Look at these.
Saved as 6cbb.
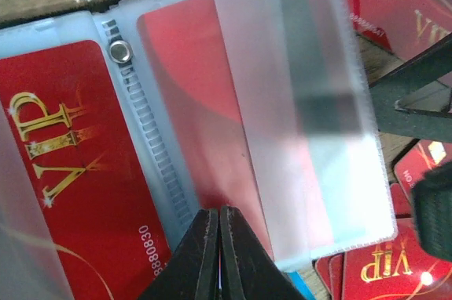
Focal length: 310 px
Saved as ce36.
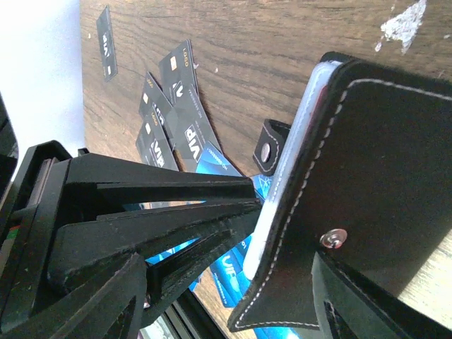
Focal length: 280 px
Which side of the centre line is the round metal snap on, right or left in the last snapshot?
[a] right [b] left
a

